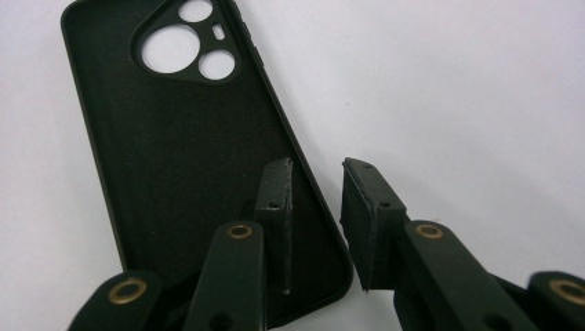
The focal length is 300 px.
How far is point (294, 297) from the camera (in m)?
0.114
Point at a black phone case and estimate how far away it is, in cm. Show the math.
Location: (189, 134)
Edges: (104, 196), (285, 116)
Apparent size = √((285 - 104)² + (196 - 116)²) = 198 px
Physical size ≈ 8.5 cm
Depth = focal length × physical size / apparent size = 300 × 8.5 / 198 = 12.9 cm
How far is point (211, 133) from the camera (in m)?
0.135
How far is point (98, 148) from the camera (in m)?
0.133
